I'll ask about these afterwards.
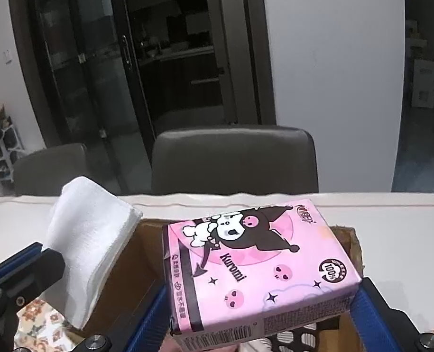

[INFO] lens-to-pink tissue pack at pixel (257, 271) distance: 0.3 ft
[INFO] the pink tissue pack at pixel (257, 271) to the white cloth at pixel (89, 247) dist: 0.3 ft
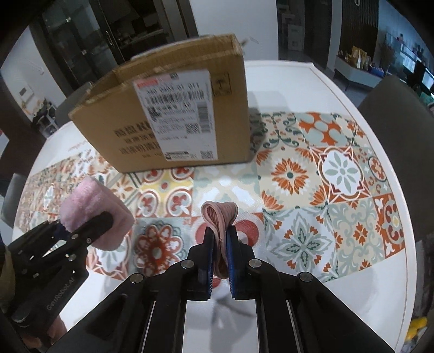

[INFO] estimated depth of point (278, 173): 0.7 ft
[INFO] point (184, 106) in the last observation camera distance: 0.5 ft
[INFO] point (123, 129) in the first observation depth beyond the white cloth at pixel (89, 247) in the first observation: 5.2 ft
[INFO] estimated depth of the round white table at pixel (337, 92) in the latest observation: 1.0 ft
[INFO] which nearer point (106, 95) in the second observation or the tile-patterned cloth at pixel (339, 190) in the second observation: point (106, 95) in the second observation
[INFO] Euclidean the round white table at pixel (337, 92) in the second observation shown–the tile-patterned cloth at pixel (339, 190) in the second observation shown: 1.0 ft
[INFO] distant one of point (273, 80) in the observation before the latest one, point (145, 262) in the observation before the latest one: point (273, 80) in the observation before the latest one
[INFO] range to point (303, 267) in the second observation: 0.5 ft
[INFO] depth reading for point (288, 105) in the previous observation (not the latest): 4.1 ft
